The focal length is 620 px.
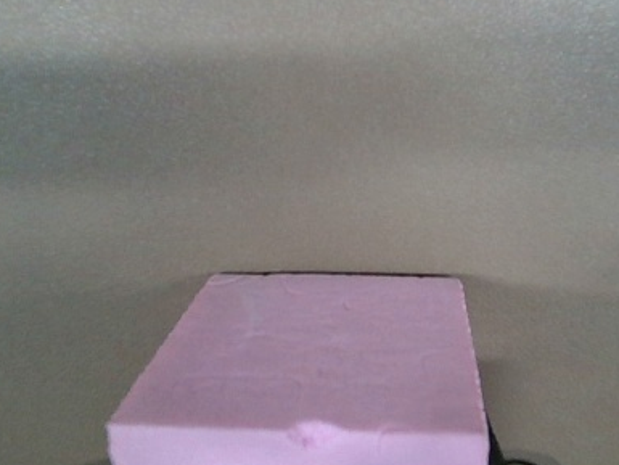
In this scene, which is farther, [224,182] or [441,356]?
[224,182]

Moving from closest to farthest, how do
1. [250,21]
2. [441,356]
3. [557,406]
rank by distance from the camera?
[441,356] → [250,21] → [557,406]

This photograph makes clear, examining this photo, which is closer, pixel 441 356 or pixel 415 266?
pixel 441 356

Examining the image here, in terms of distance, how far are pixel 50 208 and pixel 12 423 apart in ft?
0.21

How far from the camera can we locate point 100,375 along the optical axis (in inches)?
6.85

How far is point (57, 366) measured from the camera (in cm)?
17.4

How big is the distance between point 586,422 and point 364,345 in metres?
0.08

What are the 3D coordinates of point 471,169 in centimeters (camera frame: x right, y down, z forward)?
(3.9, -1.5, 14.7)

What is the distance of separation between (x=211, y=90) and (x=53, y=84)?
0.04 m

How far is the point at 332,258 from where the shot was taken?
158 millimetres

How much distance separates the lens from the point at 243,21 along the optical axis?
14.2 cm

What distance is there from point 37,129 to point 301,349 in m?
0.09

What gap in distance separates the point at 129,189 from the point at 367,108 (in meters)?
0.06

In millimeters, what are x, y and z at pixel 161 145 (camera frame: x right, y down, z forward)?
(-35, -21, 153)

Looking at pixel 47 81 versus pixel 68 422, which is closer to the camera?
pixel 47 81

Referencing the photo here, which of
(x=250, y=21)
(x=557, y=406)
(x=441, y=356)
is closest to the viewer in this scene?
(x=441, y=356)

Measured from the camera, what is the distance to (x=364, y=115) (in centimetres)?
14.6

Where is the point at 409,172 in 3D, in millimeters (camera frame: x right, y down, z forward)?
(24, -14, 149)

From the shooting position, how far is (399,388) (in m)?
0.11

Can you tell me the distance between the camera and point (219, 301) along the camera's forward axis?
0.14m

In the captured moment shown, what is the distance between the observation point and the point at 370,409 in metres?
0.10

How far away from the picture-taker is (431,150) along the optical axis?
0.15 metres

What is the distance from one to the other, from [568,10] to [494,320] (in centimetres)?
7.8
